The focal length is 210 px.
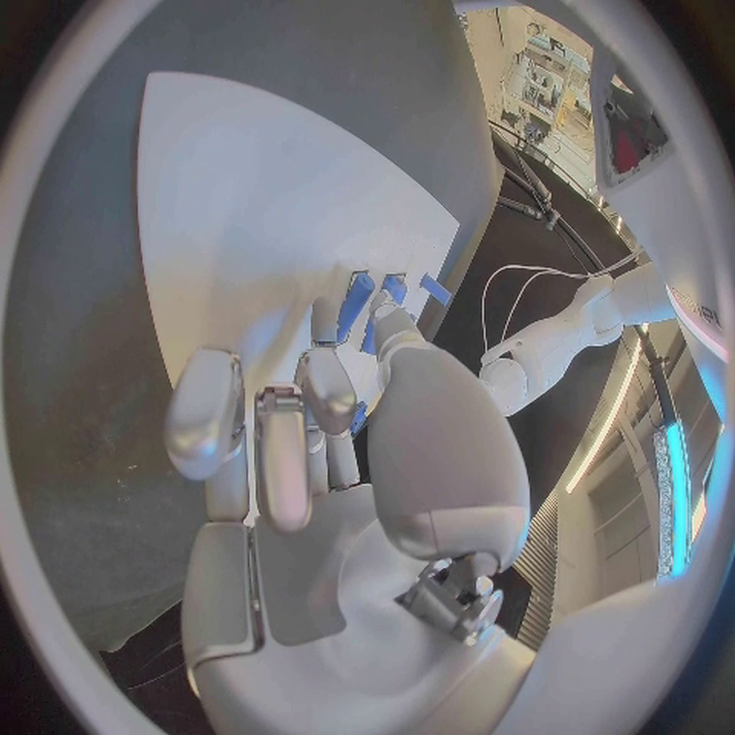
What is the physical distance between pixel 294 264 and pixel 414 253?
0.522ft

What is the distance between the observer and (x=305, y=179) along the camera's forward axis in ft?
0.277

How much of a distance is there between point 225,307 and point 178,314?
2.4cm

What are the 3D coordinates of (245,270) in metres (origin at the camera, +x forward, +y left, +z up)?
(0.086, 0.055, 0.037)

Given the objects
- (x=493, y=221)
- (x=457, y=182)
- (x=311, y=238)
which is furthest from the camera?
(x=493, y=221)

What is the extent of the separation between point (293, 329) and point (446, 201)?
231mm

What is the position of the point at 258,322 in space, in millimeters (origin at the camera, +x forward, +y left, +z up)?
(107, 58, 20)

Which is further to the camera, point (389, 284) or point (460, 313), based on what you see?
point (460, 313)

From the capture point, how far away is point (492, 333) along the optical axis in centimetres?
60.9

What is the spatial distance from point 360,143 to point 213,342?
12.0 centimetres

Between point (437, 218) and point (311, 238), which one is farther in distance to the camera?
point (437, 218)

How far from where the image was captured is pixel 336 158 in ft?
0.292

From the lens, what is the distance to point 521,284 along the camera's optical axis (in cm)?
53.2

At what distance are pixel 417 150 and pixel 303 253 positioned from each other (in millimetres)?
122

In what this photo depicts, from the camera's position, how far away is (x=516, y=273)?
53.5cm

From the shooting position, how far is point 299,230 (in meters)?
0.098

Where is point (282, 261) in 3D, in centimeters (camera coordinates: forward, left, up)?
(10.0, 4.1, 4.5)

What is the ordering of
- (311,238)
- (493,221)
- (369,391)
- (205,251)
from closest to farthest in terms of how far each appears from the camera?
1. (205,251)
2. (311,238)
3. (369,391)
4. (493,221)

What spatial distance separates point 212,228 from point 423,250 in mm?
231

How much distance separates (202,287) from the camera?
0.072 meters

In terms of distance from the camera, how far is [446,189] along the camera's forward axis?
0.202 m

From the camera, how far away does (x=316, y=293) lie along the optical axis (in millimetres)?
134

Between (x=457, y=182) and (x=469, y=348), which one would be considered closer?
(x=457, y=182)
